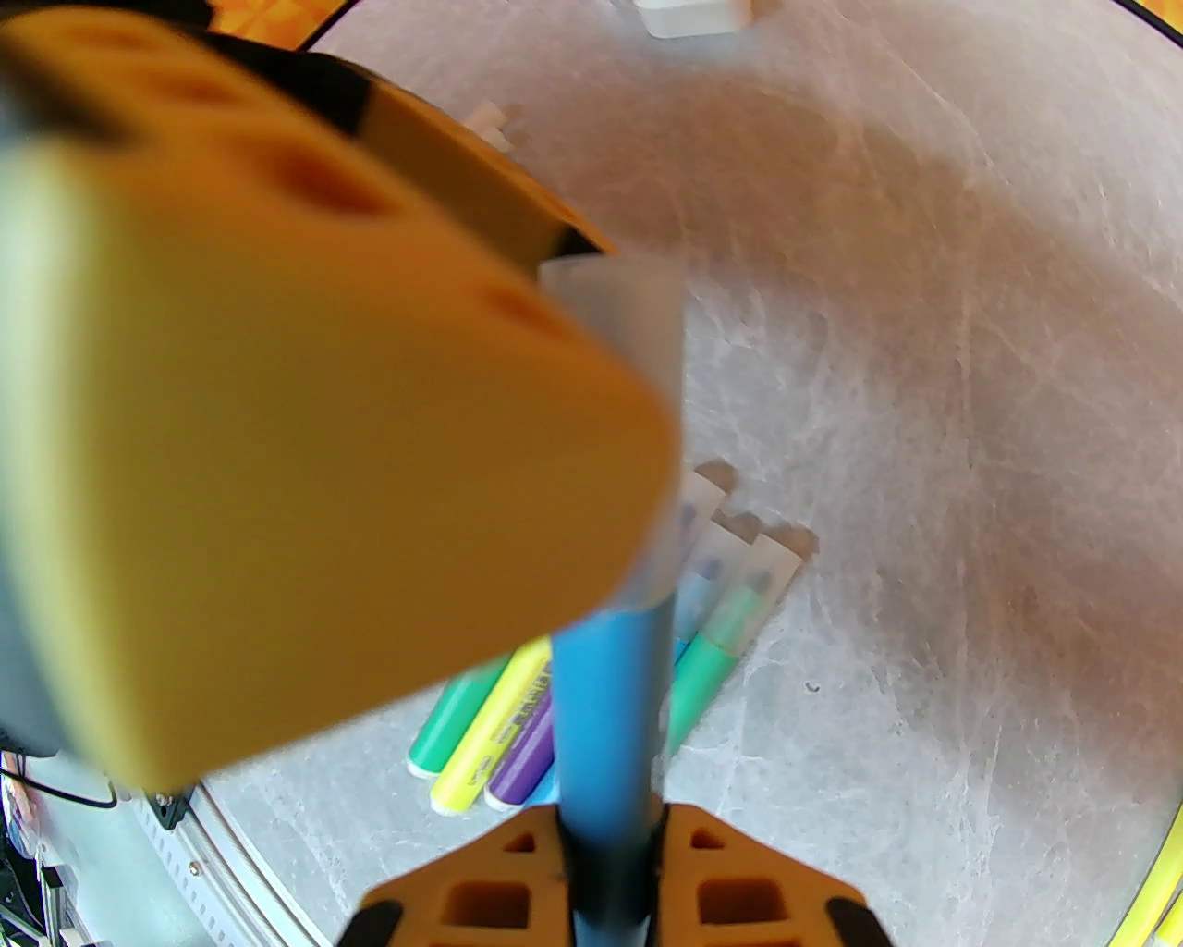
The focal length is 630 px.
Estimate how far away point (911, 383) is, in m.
0.180
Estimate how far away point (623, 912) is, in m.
0.079
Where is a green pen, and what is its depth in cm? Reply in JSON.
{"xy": [733, 626], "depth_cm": 17.7}
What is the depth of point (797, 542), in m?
0.186
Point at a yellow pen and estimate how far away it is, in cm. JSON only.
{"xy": [506, 708], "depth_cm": 19.8}
